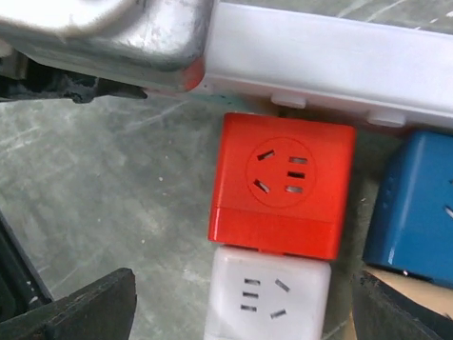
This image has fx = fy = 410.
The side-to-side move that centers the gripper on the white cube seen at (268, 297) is 1.1 centimetres to the right.
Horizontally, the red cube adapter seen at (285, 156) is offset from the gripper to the right.
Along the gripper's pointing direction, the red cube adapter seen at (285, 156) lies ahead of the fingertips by 6.1 centimetres.
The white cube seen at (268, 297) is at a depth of 19.7 centimetres.
